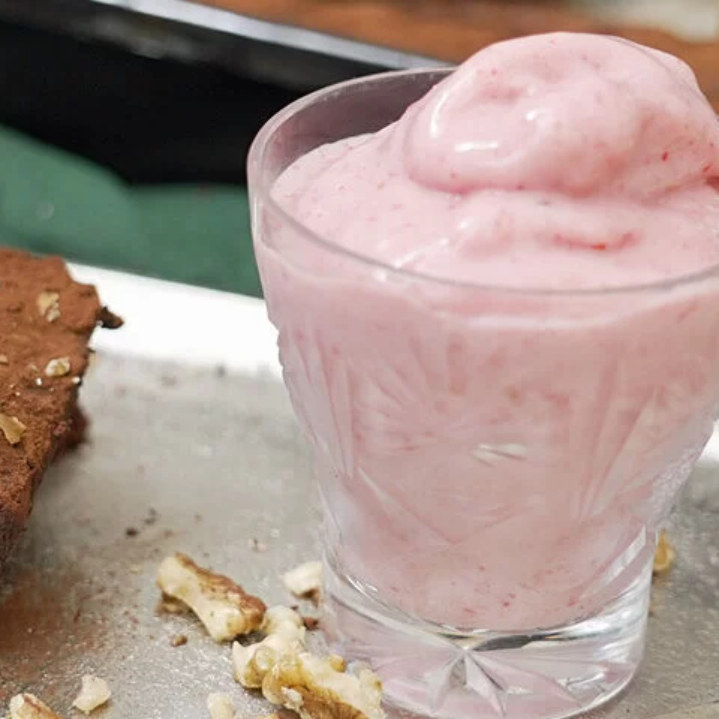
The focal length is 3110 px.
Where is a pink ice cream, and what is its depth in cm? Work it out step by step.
Position in the image: (519, 324)
Edges: (427, 617), (608, 39)
Apparent size = sqrt((608 - 427)^2 + (617 - 39)^2) = 606 px
True size ≈ 7.4 cm
Distance from the camera = focal length * true size / apparent size = 3110 * 7.4 / 606 = 38.0 cm
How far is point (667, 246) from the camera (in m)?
0.373
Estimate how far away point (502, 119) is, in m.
0.373
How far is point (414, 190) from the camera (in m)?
0.378
